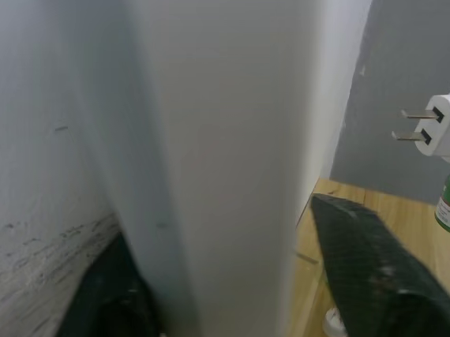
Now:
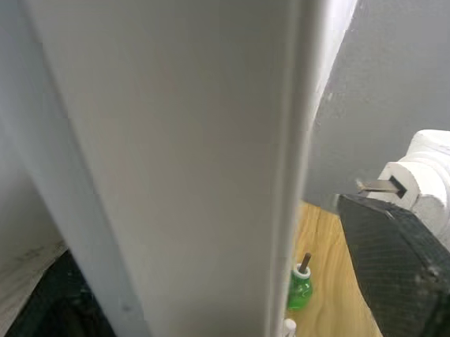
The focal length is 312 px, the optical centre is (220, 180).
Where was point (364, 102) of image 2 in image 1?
[402, 66]
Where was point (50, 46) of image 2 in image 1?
out of view
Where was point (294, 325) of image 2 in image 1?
hidden
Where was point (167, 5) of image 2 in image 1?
out of view
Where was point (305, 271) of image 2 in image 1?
hidden
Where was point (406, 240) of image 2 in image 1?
on the gripper
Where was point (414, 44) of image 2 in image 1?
out of view
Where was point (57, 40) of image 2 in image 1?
out of view
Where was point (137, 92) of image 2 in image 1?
out of view
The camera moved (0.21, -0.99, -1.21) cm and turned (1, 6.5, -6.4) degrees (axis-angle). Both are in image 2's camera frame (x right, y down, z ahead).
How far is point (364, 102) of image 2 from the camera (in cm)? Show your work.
In image 1: (402, 66)
Lens distortion: small
Without the rotation = (402, 66) rotated by (-1, -6.5, 6.4) degrees = (367, 96)
Shift in y = 96 - 102 = -6 px, too small to triangulate
Depth ≈ 61.3 cm
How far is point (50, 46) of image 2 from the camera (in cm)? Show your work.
In image 1: out of view, so can't triangulate
Depth ≈ 4.1 cm
